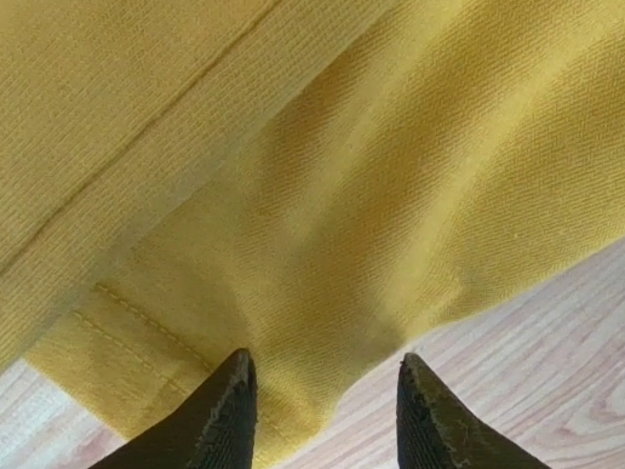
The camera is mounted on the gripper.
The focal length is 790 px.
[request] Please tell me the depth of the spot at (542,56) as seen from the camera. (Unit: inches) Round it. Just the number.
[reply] 4
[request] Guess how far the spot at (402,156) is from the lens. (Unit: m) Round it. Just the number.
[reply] 0.12
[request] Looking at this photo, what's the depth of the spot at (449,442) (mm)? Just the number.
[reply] 97
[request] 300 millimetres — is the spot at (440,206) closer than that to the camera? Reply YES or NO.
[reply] YES
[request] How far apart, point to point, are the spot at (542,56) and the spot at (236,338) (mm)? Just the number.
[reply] 74
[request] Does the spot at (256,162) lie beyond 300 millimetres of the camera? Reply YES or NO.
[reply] NO
